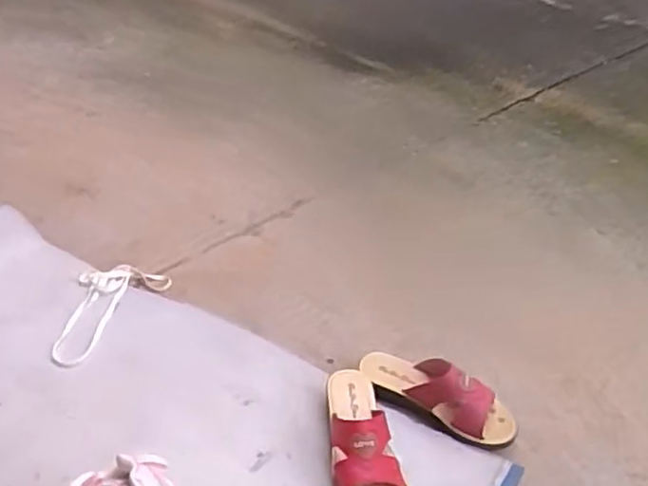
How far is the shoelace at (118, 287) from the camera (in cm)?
110.7
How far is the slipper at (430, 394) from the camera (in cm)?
93.9
